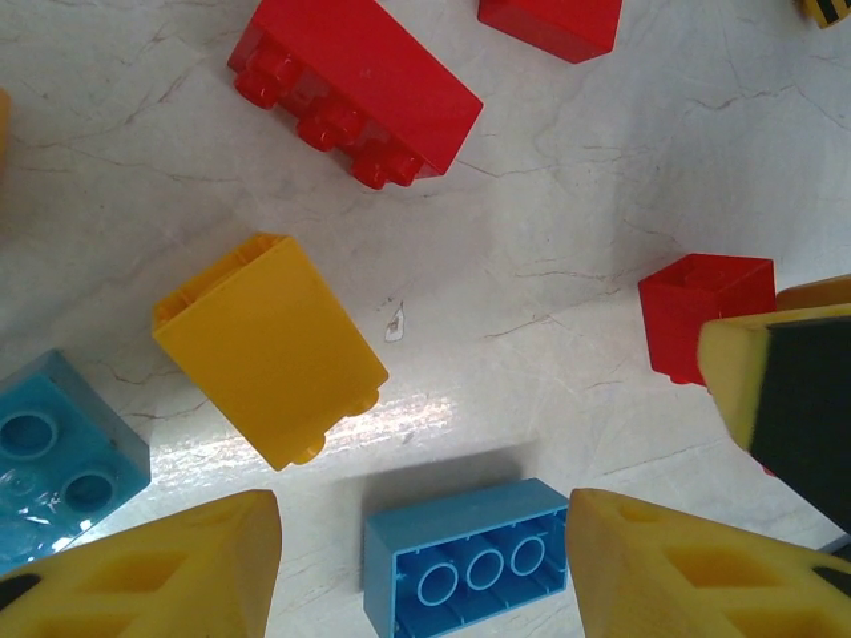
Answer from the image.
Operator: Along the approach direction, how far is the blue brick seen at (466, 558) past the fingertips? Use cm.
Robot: About 3.7 centimetres.
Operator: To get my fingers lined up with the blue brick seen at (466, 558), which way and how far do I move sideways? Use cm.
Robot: About 1.3 centimetres right.
